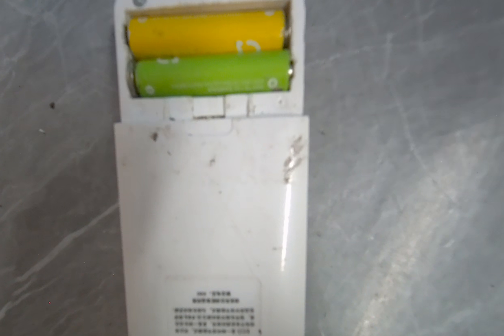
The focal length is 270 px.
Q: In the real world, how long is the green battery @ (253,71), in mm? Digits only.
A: 45
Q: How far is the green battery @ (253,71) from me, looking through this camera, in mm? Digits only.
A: 76
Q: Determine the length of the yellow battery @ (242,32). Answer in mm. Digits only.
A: 45
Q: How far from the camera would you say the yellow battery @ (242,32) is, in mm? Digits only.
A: 77
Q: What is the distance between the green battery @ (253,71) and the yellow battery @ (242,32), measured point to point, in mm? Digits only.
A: 11
